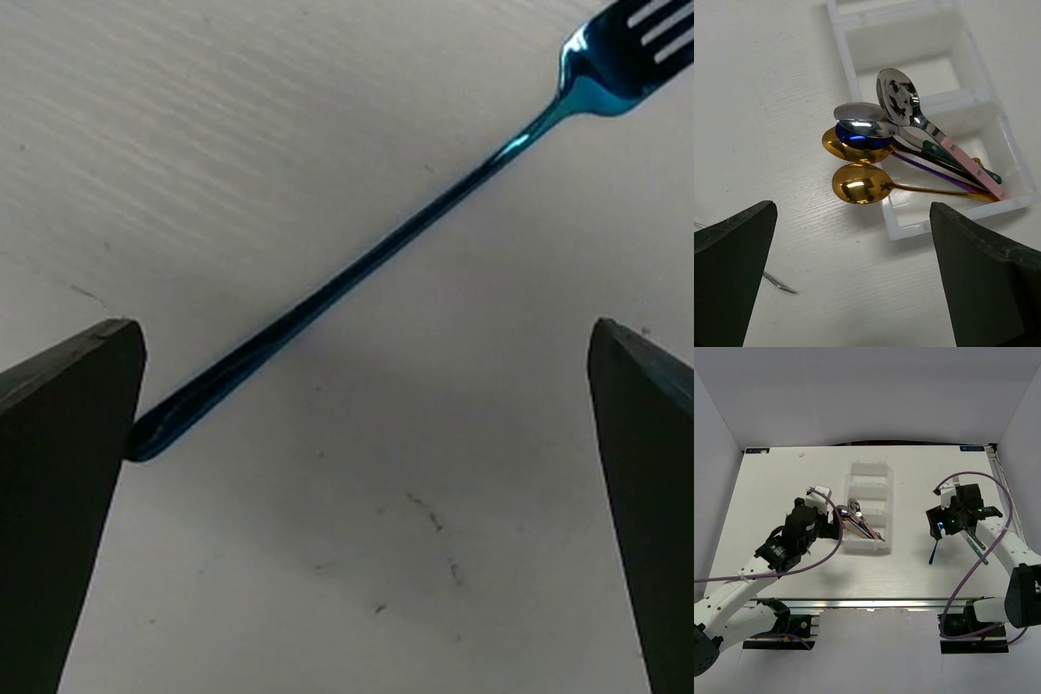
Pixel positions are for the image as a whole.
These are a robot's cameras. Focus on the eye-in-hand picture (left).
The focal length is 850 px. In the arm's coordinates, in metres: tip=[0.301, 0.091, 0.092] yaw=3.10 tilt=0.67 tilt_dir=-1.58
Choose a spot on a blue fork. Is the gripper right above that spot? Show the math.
Blue fork: pixel (465, 192)
Where the gripper would land: (383, 245)
Offset right in the picture ≈ 0.020 m
Offset up in the picture ≈ 0.015 m
Picture right, in the arm's axes = (cos(yaw), sin(yaw)) = (cos(3.10), sin(3.10)) = (-0.999, 0.042)
Picture up, in the arm's axes = (-sin(yaw), cos(yaw)) = (-0.042, -0.999)
Move = offset right × picture right + offset up × picture up = 0.020 × (-0.999, 0.042) + 0.015 × (-0.042, -0.999) = (-0.021, -0.014) m
Goal = tip + move = (0.301, 0.091) + (-0.021, -0.014) = (0.280, 0.077) m
Length of the move = √((-0.021)² + (-0.014)²) = 0.025 m
Lined up (within 0.02 m)? 0.025 ≥ 0.02, so no
